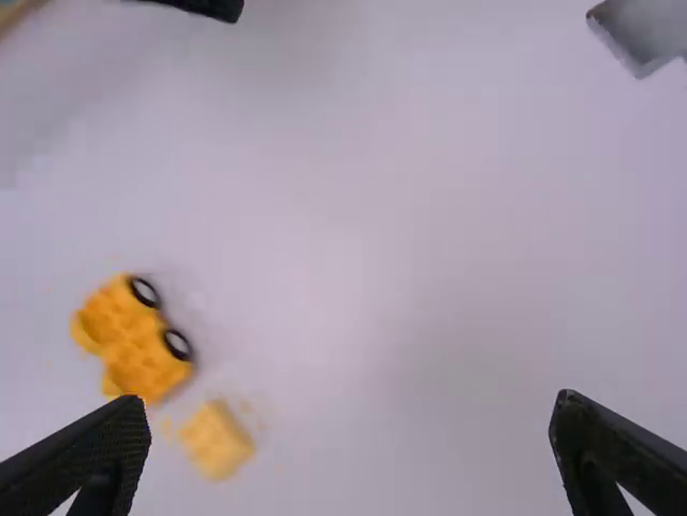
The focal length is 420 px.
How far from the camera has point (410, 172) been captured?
1.022 feet

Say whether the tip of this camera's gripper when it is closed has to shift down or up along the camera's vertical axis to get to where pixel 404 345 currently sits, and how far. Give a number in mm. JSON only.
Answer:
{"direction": "down", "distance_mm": 23}

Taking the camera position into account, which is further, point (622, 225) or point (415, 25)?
point (415, 25)

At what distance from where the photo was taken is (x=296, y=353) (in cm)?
30.5

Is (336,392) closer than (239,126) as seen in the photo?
Yes

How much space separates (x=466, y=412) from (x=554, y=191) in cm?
16.4

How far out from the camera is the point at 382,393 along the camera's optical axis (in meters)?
0.291

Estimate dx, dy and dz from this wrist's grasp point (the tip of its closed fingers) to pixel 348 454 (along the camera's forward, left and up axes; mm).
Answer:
(194, -2, -97)

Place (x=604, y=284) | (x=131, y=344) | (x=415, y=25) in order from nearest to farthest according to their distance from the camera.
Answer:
(x=604, y=284)
(x=131, y=344)
(x=415, y=25)

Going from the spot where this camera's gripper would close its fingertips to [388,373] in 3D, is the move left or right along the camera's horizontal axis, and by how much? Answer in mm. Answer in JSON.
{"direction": "right", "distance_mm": 29}

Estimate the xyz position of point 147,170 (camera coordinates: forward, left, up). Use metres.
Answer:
(0.346, 0.163, 0.076)

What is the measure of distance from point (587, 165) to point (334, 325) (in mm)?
211

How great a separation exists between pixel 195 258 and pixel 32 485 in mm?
276

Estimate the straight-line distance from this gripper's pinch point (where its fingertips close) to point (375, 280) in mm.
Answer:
211

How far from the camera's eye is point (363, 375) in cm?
29.5

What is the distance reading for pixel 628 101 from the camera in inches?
11.64

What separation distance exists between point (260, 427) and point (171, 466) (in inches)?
2.92

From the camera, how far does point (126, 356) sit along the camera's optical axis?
30.1 cm

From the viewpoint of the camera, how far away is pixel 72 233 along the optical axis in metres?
0.349

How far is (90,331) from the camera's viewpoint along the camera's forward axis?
30.2 centimetres

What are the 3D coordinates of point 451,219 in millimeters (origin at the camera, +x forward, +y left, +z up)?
(302, -76, 31)

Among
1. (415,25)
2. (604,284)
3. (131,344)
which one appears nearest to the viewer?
(604,284)

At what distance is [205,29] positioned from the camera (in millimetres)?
358

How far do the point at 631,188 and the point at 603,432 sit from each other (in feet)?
0.893

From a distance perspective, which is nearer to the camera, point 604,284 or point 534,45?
point 604,284

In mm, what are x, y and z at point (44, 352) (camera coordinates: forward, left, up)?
(337, 243, -72)

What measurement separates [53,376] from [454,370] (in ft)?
1.022
